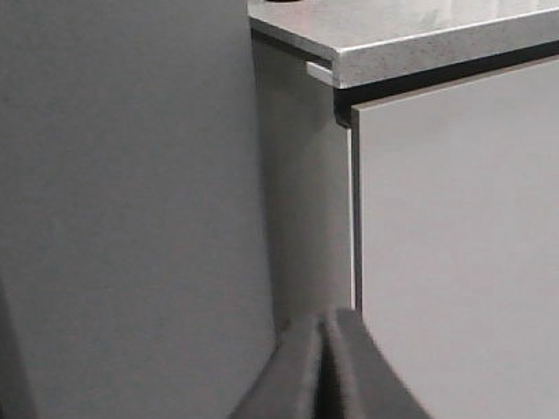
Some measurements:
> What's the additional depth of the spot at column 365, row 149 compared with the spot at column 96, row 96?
8.4 in
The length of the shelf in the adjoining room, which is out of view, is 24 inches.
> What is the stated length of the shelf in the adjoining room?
24 inches
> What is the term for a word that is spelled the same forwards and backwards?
Such a word is called a palindrome.
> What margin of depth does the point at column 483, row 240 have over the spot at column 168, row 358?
9.0 in
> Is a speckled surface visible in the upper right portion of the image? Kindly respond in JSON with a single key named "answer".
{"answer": "yes"}
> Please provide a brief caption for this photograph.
Kitchen counter with pale cabinetry
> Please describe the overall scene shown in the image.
The image shows a close view of what appears to be a kitchen area, with a large plain grey panel on the left and a pale, flat-fronted unit on the right. A speckled light grey countertop rests above the unit. A blurred dark object, which may be part of the gripper, appears at the bottom edge.
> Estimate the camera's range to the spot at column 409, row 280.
34.1 in
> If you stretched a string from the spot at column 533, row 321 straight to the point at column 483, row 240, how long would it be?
9.2 in
